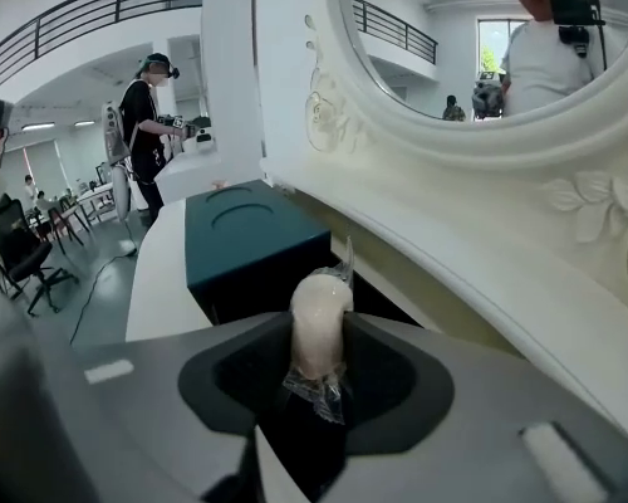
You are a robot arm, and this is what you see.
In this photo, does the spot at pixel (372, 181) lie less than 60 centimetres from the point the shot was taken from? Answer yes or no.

Yes.

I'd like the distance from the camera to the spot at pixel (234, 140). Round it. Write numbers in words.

Ninety centimetres.

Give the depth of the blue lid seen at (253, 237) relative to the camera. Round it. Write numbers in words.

Twenty centimetres.

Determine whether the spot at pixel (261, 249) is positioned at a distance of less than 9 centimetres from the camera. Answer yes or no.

No.

